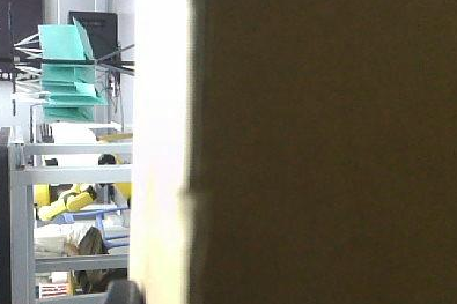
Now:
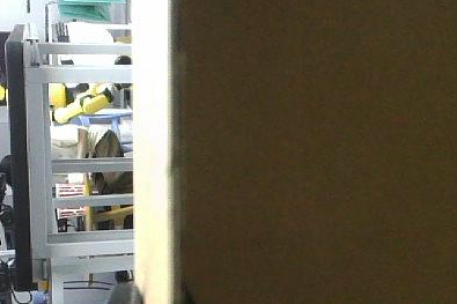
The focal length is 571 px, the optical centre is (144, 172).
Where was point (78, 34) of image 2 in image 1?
[61, 134]
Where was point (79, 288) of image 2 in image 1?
out of view
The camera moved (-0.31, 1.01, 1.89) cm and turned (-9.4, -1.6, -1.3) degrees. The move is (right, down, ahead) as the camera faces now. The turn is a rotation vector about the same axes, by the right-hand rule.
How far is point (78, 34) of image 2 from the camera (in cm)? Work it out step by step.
In image 1: (61, 134)
Lens distortion: small
Without the rotation = (61, 134) rotated by (9.4, 1.6, 1.3) degrees = (77, 37)
Parallax in y = 37 - 34 = 3 px, too small to triangulate
Depth by eye ≈ 451.6 cm
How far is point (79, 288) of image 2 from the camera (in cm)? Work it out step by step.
In image 1: out of view, so can't triangulate
Depth by eye ≈ 236.9 cm
